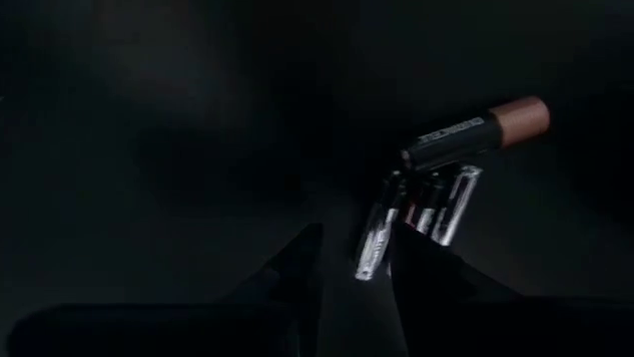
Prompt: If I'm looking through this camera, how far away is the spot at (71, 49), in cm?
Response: About 10.2 cm from the camera.

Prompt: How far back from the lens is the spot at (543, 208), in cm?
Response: Somewhere near 13.4 cm.

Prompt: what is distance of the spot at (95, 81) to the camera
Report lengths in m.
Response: It's about 0.105 m away.

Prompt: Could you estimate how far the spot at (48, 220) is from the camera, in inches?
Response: I'd estimate 4.6 in.

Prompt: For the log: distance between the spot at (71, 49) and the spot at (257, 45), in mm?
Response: 58 mm

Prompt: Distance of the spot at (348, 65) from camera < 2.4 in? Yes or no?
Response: no

